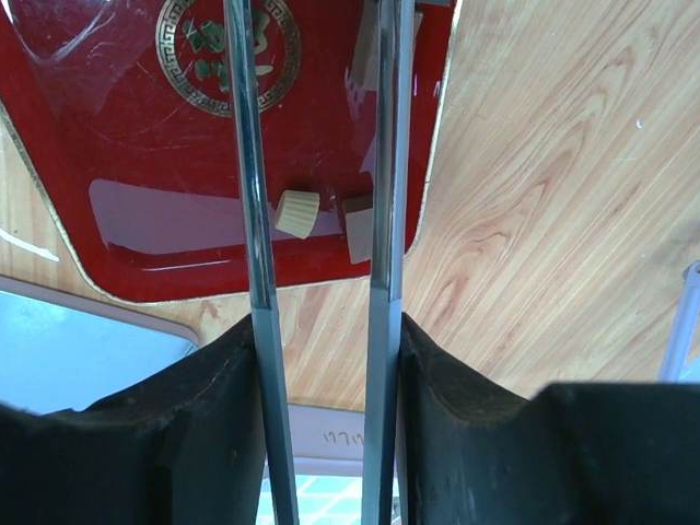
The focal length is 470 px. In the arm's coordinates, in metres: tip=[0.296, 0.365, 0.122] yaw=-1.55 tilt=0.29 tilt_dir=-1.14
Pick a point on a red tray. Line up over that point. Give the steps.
Red tray: pixel (98, 68)
Going straight down, the gripper lands at: (332, 316)
Gap right in the picture ≈ -0.065 m
Gap up in the picture ≈ 0.048 m
Picture right, in the arm's axes = (cos(yaw), sin(yaw)) = (cos(-1.55), sin(-1.55)) = (0.021, -1.000)
Picture up, in the arm's axes = (-sin(yaw), cos(yaw)) = (1.000, 0.021)
Move = gap right · picture right + gap up · picture up = -0.065 · (0.021, -1.000) + 0.048 · (1.000, 0.021) = (0.047, 0.066) m
New position = tip + move = (0.296, 0.365) + (0.047, 0.066) = (0.343, 0.431) m
Distance to move = √(0.047² + 0.066²) = 0.081 m
Already lined up (within 0.02 m)? 0.081 ≥ 0.02, so no
